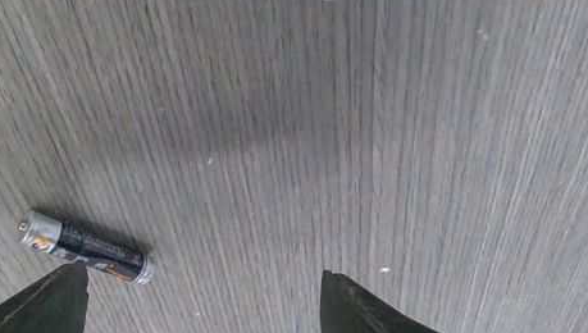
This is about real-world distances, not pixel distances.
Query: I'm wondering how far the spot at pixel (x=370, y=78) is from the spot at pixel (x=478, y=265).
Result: I get 11.2 cm.
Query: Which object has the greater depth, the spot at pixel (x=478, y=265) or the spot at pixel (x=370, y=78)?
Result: I think the spot at pixel (x=478, y=265).
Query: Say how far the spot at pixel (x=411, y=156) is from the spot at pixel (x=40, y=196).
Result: roughly 11.3 cm
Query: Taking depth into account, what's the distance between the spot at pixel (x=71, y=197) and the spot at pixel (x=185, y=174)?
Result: That's roughly 3.3 cm.
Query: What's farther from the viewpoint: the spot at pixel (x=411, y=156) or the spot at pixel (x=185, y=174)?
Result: The spot at pixel (x=411, y=156) is the farther one.
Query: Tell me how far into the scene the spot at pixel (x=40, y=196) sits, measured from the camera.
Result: Somewhere near 14.6 cm.
